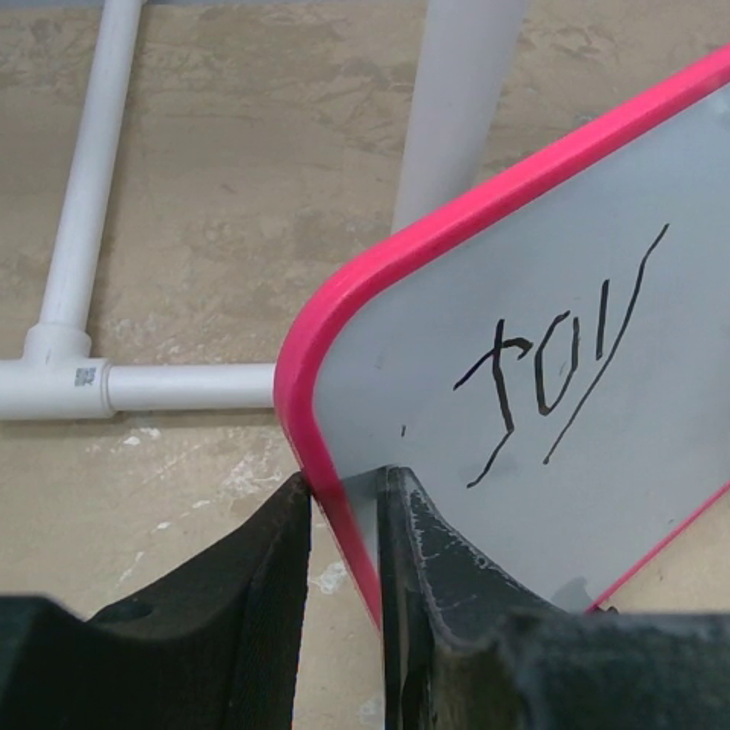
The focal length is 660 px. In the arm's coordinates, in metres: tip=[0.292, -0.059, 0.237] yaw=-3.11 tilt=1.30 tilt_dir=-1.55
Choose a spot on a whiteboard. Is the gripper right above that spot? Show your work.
Whiteboard: at (666, 236)
Going straight down, the gripper lands at: (353, 478)
Offset right in the image ≈ 0.074 m
Offset up in the image ≈ 0.056 m
Image right, in the arm's axes = (cos(yaw), sin(yaw)) = (cos(-3.11), sin(-3.11)) = (-1.000, -0.032)
Image up, in the arm's axes = (-sin(yaw), cos(yaw)) = (0.032, -1.000)
Move = offset right * image right + offset up * image up = 0.074 * (-1.000, -0.032) + 0.056 * (0.032, -1.000) = (-0.072, -0.058) m
Target = tip + move = (0.292, -0.059) + (-0.072, -0.058) = (0.220, -0.117) m
Length of the move = sqrt((-0.072)^2 + (-0.058)^2) = 0.092 m
Lined up (within 0.02 m)? 0.092 >= 0.02, so no
